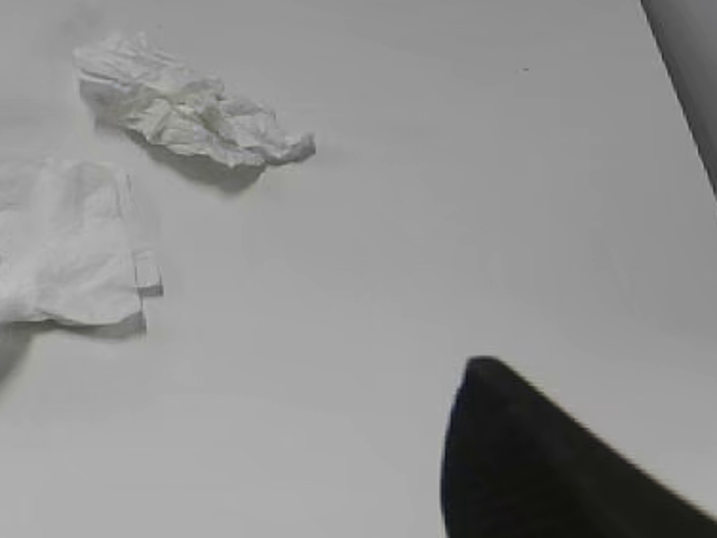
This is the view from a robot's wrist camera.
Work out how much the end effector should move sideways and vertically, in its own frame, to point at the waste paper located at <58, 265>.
left: 0.061 m and down: 0.090 m
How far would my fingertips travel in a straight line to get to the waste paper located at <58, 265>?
0.267 m
